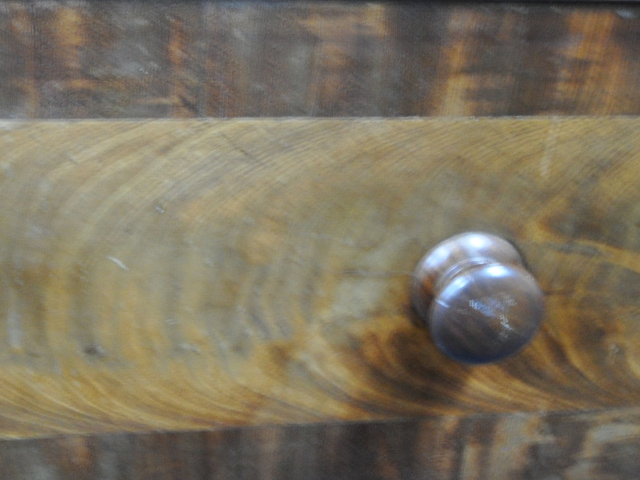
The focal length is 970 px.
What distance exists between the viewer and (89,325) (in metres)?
0.36

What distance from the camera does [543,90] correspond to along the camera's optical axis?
354 millimetres

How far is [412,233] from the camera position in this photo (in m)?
0.37

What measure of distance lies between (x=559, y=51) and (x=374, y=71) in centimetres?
7

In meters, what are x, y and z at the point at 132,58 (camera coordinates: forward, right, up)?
(0.32, -0.06, 0.06)

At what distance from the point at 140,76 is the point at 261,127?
5cm

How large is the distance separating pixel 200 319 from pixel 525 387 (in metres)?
0.14

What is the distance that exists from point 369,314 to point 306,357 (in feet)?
0.10

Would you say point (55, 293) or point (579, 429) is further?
point (579, 429)

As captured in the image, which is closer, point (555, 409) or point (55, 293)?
point (55, 293)

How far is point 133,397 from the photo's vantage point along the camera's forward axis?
374 mm

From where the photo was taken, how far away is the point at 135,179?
339 millimetres

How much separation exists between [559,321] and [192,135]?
17 centimetres

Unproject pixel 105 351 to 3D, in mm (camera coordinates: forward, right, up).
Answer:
(363, -81, -42)

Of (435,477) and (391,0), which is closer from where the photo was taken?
(391,0)

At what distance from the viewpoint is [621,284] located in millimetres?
391

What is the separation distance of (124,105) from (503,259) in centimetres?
15

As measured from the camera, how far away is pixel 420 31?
338mm

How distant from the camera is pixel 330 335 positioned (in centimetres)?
38

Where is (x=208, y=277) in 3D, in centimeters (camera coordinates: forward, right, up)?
(36, -4, -1)

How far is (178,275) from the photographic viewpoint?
36cm
